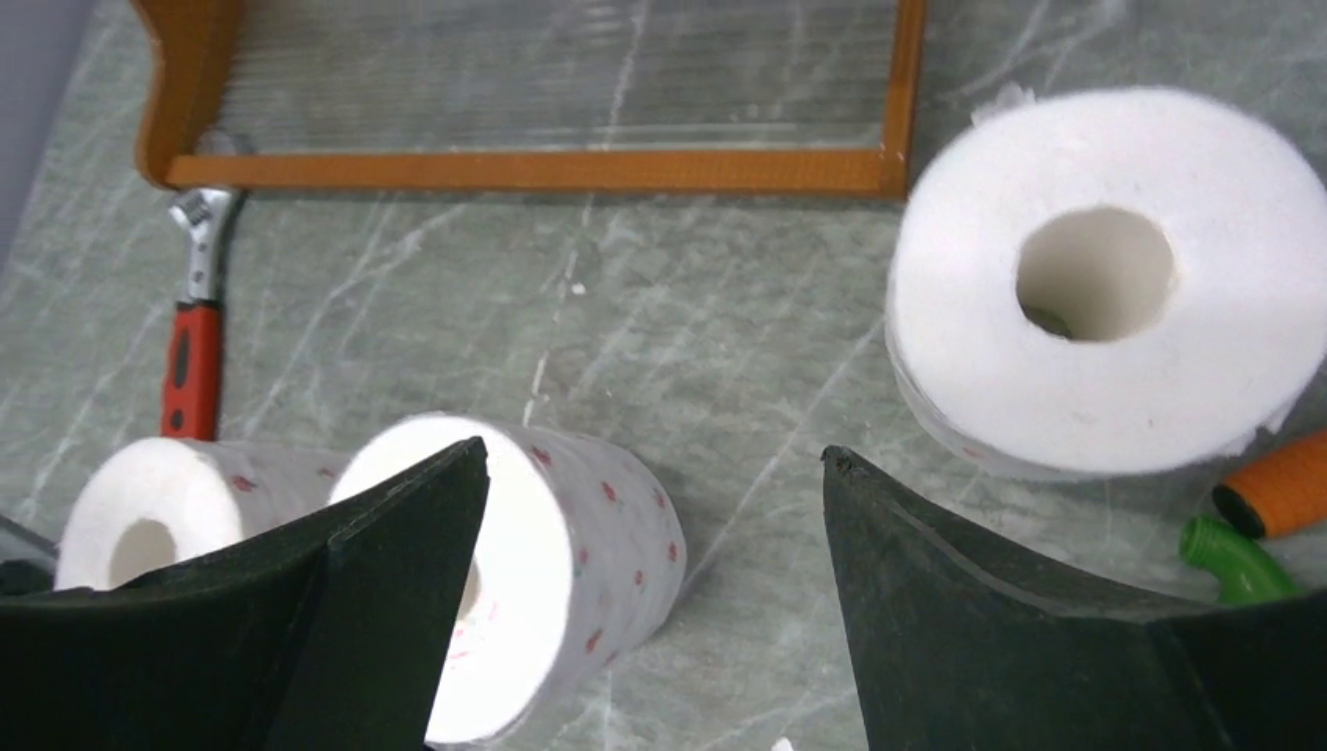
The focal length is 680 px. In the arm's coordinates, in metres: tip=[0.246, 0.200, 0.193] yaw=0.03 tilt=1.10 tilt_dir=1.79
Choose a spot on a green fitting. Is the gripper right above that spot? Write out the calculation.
Green fitting: at (1218, 551)
Spot straight below the gripper: (803, 484)
Offset right in the image ≈ 0.153 m
Offset up in the image ≈ -0.027 m
Image right, in the arm's axes = (cos(yaw), sin(yaw)) = (cos(0.03), sin(0.03)) = (1.000, 0.030)
Image up, in the arm's axes = (-sin(yaw), cos(yaw)) = (-0.030, 1.000)
Move = offset right * image right + offset up * image up = 0.153 * (1.000, 0.030) + (-0.027) * (-0.030, 1.000) = (0.154, -0.022) m
Goal = tip + move = (0.246, 0.200) + (0.154, -0.022) = (0.400, 0.178) m
Distance to move = sqrt(0.154^2 + (-0.022)^2) = 0.156 m
Lined up (within 0.02 m)? 0.156 >= 0.02, so no
